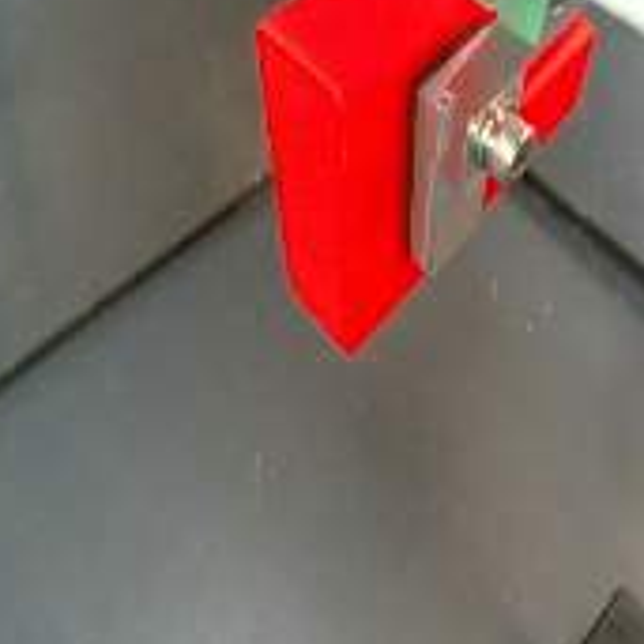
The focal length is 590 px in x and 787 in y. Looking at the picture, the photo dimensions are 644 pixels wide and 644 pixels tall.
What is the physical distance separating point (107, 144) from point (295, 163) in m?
0.169

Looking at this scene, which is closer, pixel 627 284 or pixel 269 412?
pixel 269 412

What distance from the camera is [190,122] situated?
0.275m

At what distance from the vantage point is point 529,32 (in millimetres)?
102

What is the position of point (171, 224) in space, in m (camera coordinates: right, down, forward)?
(-0.069, -0.034, 0.275)

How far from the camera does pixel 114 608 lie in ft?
0.697

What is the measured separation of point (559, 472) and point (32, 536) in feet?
0.661

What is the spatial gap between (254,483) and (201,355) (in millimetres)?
52

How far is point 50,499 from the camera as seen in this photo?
0.232 metres

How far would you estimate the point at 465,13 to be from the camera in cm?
10.5

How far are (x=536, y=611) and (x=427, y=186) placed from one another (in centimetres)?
14.4

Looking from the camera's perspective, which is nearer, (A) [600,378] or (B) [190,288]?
(A) [600,378]

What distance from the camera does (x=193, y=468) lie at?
0.770 ft

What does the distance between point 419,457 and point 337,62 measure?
157 millimetres

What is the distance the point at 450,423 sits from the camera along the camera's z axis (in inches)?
9.44

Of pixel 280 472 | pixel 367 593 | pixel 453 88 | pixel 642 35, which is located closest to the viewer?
pixel 453 88

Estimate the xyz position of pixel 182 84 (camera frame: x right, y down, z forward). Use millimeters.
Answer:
(-63, -82, 272)

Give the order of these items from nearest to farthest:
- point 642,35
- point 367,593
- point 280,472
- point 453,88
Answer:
point 453,88 < point 367,593 < point 280,472 < point 642,35

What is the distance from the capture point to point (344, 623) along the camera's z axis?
20.7cm

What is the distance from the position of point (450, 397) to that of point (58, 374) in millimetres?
165

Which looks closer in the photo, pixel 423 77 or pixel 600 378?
pixel 423 77

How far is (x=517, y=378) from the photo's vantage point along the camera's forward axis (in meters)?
0.248

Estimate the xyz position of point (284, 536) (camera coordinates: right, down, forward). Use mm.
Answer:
(-14, 60, 222)
